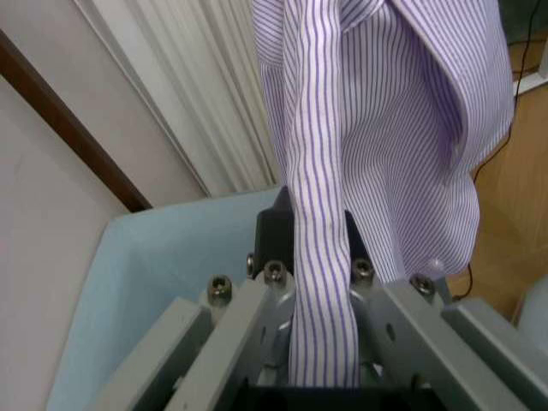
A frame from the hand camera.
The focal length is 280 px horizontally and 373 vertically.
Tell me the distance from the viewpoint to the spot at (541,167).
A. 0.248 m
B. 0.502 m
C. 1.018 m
C
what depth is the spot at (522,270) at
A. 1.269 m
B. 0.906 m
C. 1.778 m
B
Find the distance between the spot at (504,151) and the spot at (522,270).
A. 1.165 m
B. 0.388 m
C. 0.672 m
B
